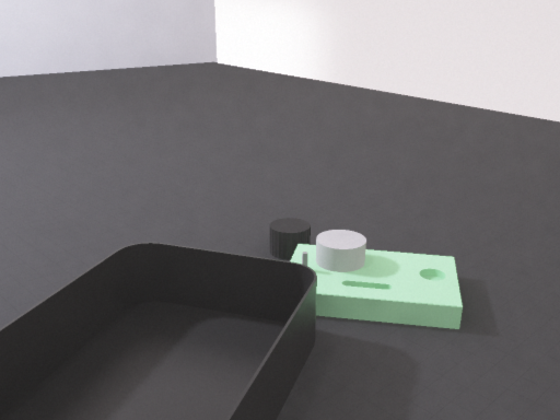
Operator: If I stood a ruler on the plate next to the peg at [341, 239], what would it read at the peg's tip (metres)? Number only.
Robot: 0.02
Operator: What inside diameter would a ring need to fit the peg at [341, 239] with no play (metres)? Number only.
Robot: 0.04
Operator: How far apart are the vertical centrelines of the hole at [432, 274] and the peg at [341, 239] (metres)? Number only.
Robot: 0.07
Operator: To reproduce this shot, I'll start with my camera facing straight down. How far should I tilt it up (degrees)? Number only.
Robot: 70
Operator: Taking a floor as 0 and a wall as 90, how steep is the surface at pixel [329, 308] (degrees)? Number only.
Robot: 90
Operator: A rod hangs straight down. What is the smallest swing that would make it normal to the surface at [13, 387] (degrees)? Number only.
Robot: 90
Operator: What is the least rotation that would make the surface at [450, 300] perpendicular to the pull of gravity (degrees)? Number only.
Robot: 1
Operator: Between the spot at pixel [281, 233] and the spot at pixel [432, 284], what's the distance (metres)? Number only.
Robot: 0.13
